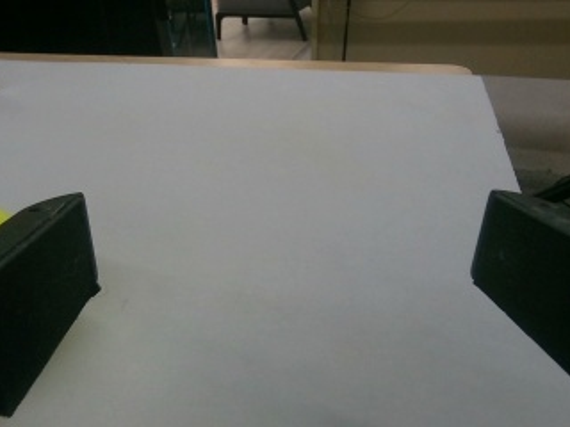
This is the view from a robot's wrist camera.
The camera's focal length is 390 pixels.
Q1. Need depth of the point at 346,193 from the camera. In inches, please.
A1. Roughly 9 inches.

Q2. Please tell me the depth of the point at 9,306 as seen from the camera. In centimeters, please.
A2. Roughly 6 centimeters.

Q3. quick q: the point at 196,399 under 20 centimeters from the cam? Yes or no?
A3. Yes.

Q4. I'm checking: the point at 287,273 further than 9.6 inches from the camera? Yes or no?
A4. No.

